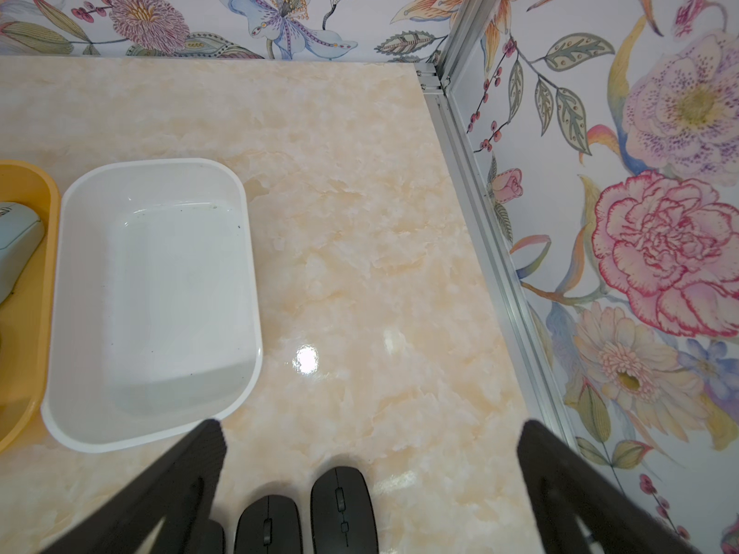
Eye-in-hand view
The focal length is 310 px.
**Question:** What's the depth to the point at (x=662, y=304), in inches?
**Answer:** Estimated at 12.1 inches.

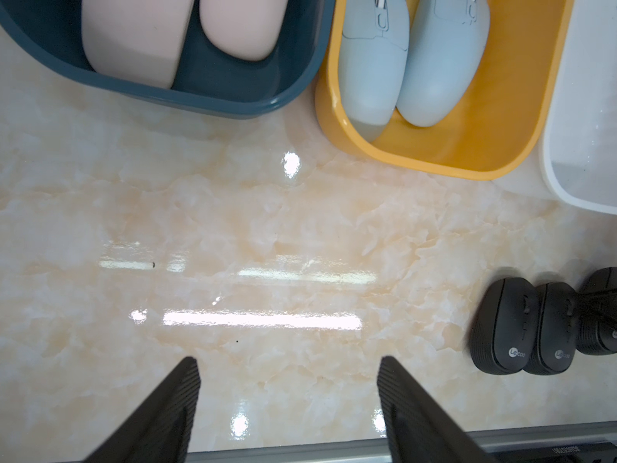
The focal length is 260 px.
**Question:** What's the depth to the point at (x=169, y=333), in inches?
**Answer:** Estimated at 8.1 inches.

